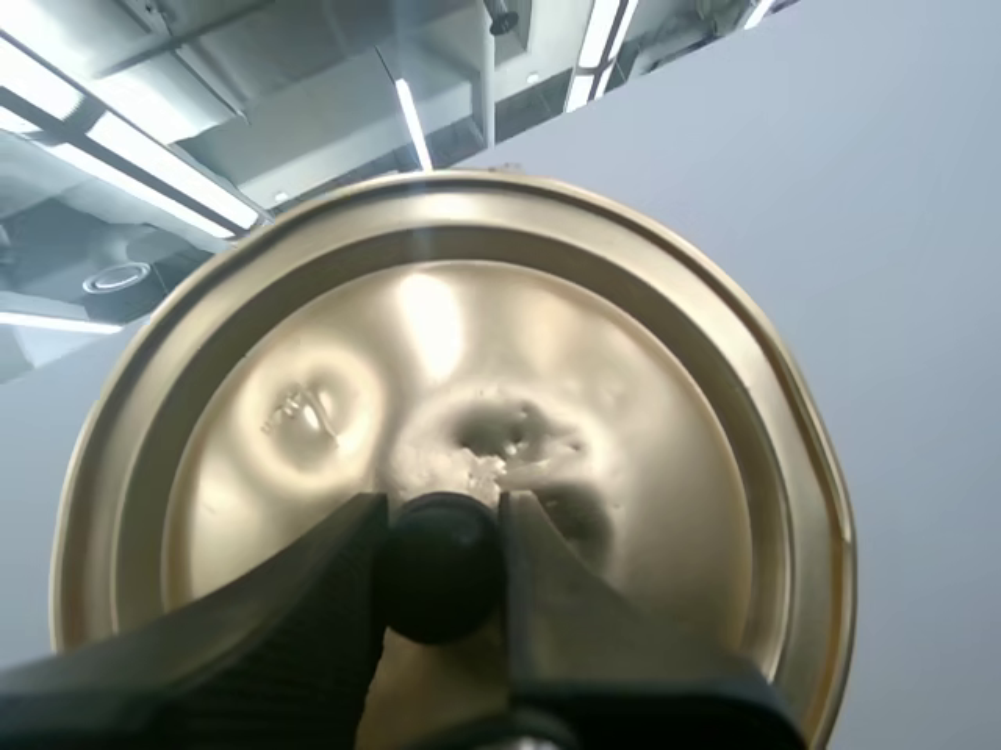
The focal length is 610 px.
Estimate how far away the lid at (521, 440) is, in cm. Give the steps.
Physical size ≈ 16.7 cm
Edge pixels: (105, 389), (839, 479)
Size in pixels = √((839 - 105)² + (479 - 389)²) = 739 px
Depth = focal length × physical size / size in pixels = 610 × 16.7 / 739 = 13.8 cm
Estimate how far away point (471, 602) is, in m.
0.117
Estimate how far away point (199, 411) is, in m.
0.143
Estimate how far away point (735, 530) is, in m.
0.141
